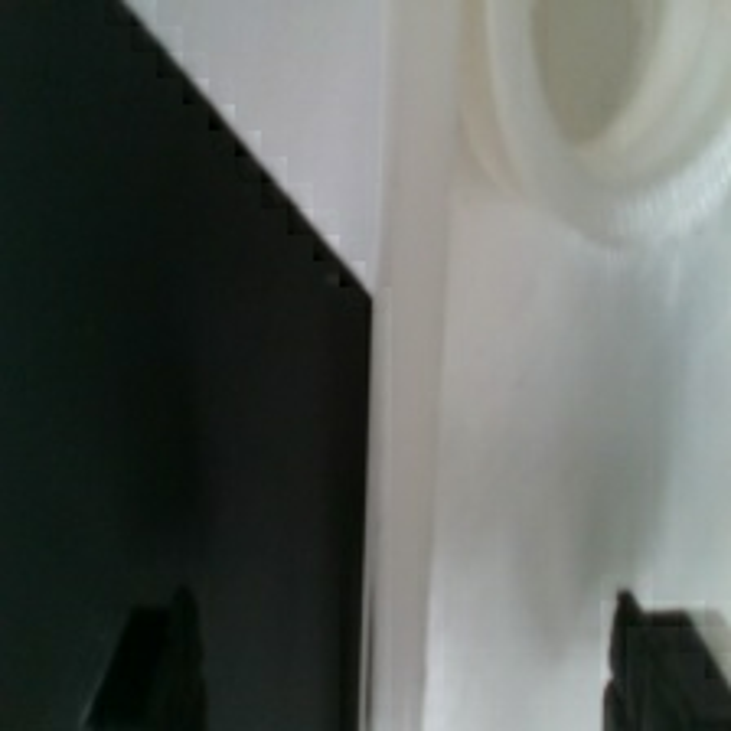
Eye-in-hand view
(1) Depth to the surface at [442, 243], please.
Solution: 8.9 cm
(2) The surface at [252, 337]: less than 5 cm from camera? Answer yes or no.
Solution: No
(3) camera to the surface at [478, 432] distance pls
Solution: 9.4 cm
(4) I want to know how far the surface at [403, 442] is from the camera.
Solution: 9.4 cm
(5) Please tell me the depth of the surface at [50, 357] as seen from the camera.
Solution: 8.9 cm
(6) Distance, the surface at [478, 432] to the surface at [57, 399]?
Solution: 7.5 cm
